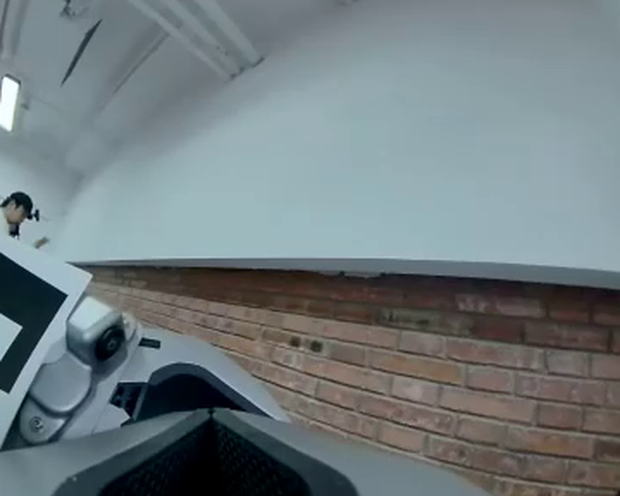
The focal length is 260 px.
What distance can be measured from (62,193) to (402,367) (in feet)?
13.753

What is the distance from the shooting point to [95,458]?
0.041m

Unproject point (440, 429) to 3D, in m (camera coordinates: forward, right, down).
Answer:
(0.536, 0.332, 0.395)

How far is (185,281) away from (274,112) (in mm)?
934

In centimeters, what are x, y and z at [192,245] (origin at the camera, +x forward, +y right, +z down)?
(104.2, -49.6, -2.1)

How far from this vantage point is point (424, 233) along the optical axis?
662 millimetres

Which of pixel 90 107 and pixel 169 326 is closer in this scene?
pixel 169 326

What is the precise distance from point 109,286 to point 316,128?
1748mm

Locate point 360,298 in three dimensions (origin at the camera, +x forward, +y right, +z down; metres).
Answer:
(0.783, 0.151, 0.144)

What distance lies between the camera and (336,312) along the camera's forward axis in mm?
790

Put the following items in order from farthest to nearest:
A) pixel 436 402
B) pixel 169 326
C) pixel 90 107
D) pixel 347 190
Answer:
1. pixel 90 107
2. pixel 169 326
3. pixel 347 190
4. pixel 436 402

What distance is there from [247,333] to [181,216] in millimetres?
691

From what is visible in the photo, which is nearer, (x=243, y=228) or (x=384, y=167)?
(x=384, y=167)

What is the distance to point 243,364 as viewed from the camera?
81.3 cm

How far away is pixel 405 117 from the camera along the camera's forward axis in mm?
858

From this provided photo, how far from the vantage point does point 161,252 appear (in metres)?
1.096

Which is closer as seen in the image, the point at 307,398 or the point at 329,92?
the point at 307,398

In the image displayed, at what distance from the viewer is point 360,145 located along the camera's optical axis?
2.920 ft

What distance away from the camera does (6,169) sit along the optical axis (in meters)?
1.825

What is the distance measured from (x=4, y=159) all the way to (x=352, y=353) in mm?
4287

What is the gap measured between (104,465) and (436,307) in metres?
0.757

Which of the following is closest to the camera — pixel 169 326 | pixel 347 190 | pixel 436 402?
pixel 436 402

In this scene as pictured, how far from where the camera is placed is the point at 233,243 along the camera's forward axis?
942 millimetres
